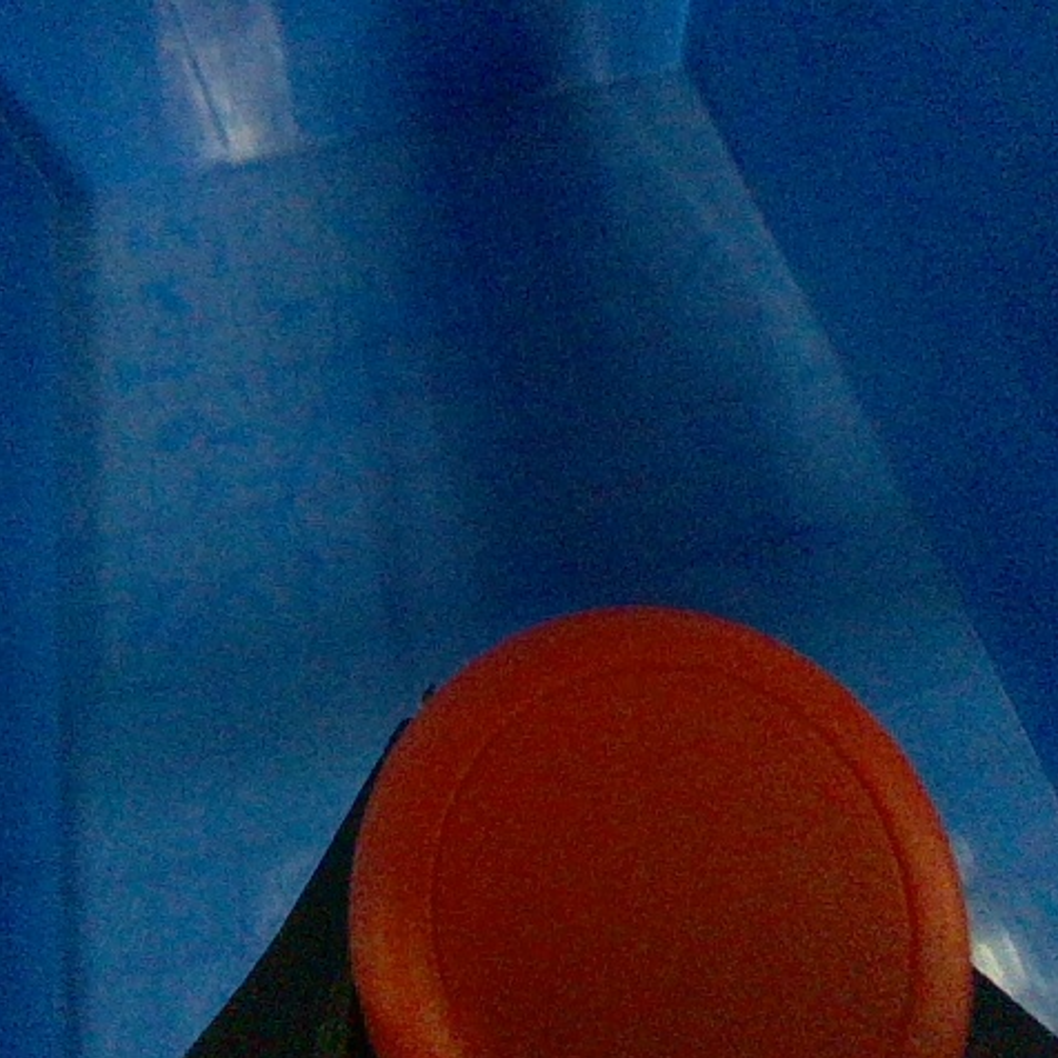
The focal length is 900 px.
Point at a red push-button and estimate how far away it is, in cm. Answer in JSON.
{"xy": [663, 845], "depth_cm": 6.3}
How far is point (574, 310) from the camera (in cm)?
37.8
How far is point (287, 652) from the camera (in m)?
0.321
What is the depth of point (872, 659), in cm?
29.8
